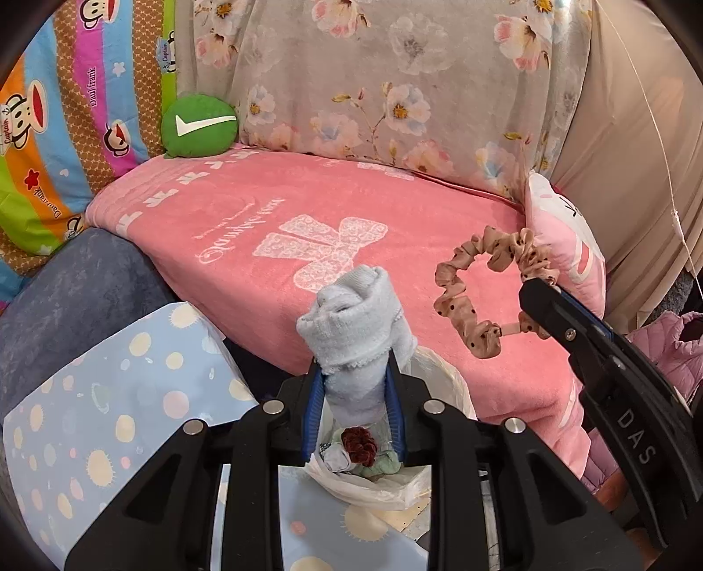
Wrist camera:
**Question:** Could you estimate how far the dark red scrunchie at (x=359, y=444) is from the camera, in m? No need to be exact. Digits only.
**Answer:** 0.42

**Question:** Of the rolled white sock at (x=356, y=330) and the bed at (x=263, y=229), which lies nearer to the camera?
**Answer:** rolled white sock

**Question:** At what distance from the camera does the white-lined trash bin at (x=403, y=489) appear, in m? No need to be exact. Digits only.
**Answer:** 0.26

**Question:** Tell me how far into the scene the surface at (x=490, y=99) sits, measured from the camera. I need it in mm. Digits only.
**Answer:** 601

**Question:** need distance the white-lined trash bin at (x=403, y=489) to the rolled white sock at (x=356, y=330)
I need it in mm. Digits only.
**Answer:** 294

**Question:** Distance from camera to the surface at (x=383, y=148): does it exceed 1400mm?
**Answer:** no

